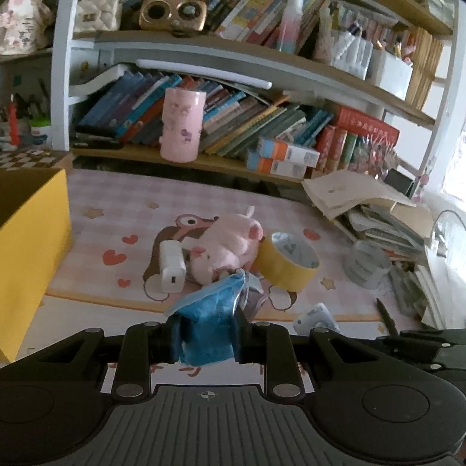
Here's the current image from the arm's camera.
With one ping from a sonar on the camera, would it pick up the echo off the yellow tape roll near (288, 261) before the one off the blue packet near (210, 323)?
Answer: No
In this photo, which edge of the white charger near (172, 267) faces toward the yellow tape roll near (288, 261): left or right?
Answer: Right
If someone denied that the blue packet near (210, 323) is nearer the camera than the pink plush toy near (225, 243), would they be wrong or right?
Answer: Wrong
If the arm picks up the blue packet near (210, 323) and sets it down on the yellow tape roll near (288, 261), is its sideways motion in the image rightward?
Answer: Yes
